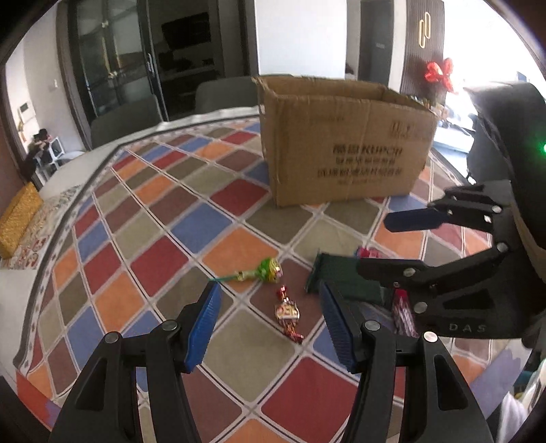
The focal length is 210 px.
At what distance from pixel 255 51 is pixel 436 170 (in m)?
1.25

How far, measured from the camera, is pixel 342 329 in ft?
0.26

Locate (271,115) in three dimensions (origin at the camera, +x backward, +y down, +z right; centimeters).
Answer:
(-19.7, -12.3, 0.1)

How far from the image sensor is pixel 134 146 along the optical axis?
503 millimetres

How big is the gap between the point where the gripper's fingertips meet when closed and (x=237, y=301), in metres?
0.09

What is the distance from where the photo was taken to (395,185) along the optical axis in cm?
27.2

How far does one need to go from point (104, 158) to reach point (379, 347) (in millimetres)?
771

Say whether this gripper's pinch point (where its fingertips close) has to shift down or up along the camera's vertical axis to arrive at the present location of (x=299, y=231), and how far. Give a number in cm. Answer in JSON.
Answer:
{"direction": "up", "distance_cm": 3.5}

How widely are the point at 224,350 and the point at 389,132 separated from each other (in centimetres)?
29.4

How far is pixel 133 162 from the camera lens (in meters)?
0.42

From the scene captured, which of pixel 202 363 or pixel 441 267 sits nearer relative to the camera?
pixel 441 267

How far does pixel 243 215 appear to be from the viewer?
279 mm

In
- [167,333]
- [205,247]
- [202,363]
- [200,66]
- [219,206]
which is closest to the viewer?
[167,333]

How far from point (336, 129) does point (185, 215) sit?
0.748ft

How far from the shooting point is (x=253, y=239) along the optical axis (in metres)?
0.25

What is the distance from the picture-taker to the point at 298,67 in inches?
41.96

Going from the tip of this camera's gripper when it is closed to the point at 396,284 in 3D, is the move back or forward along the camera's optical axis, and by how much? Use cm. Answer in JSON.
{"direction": "back", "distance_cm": 1.9}

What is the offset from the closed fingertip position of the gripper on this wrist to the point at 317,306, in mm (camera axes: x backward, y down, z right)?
(-63, 38, 46)

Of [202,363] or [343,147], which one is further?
[343,147]

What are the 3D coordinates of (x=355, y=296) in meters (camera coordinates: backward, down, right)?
(-0.179, 0.060, 0.079)

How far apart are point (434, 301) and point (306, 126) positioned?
0.618ft

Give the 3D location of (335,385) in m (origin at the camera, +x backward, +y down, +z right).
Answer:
(-0.141, 0.135, 0.057)

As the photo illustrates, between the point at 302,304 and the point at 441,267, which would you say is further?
the point at 302,304

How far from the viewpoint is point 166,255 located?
23.9 centimetres

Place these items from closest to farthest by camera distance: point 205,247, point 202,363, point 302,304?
point 202,363
point 302,304
point 205,247

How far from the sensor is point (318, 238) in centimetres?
24.9

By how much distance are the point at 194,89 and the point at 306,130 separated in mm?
3319
